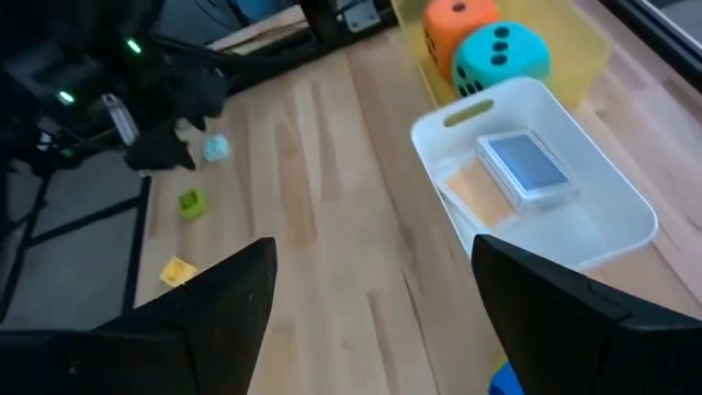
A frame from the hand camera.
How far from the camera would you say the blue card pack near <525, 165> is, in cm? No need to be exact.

36

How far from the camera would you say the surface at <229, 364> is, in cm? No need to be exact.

7

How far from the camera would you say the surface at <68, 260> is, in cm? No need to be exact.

183

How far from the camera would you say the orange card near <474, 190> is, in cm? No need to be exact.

38

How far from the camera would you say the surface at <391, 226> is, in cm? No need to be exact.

42

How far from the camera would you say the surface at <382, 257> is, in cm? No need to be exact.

40

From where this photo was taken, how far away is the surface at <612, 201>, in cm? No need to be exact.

31

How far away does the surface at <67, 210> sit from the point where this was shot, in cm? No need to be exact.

203

